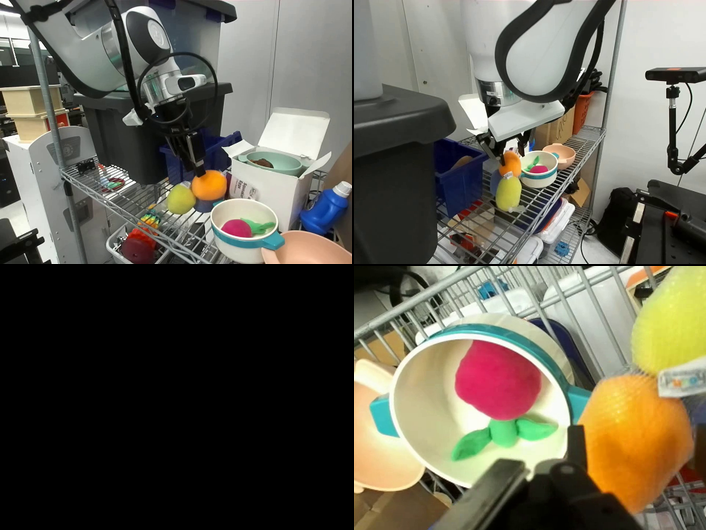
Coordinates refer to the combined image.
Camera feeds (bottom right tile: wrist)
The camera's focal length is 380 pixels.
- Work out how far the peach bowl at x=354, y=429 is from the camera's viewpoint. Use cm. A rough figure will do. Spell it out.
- Thirty-eight centimetres.
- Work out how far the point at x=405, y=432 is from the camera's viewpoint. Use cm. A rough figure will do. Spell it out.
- Twenty-nine centimetres.
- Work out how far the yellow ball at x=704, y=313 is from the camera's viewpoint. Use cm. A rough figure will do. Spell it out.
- Sixteen centimetres.
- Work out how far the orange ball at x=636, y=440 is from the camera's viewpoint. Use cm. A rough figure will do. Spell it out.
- Sixteen centimetres.
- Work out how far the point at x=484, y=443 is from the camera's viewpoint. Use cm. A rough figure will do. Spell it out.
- Thirty-two centimetres.
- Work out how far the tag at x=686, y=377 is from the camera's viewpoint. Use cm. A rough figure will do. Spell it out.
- Sixteen centimetres.
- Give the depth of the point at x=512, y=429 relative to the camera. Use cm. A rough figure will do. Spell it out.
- Thirty-two centimetres.
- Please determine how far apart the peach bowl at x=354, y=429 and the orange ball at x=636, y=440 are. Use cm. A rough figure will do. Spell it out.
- Thirty-one centimetres.
